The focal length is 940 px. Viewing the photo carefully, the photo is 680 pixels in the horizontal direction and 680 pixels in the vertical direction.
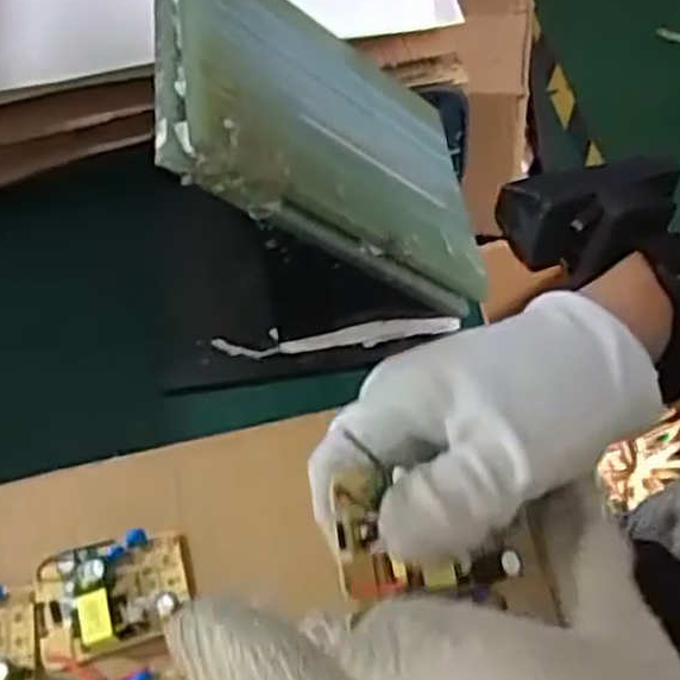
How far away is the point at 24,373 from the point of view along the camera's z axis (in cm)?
75.8

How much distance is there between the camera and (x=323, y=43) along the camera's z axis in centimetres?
61.0

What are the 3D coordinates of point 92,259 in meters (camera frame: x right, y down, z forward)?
(-0.191, -0.065, 0.725)

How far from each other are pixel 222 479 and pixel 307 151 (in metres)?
0.22

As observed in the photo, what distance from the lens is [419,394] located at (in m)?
0.27

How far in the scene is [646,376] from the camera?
284 millimetres

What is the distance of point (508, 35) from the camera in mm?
1141

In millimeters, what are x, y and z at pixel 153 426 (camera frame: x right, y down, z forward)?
(-156, 69, 800)

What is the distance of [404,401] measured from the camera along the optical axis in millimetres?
268

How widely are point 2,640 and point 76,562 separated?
0.04 metres

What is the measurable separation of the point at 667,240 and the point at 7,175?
1.648ft

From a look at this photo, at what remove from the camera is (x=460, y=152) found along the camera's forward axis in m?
0.76

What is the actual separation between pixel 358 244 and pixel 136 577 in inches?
10.15

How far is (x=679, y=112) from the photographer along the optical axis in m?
2.26

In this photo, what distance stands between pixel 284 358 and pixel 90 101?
0.23 m

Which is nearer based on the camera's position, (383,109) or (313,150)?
(313,150)

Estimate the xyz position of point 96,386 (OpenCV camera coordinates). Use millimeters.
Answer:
(-198, 35, 776)

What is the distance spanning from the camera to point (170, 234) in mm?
721

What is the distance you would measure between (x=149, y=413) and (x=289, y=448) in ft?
1.44
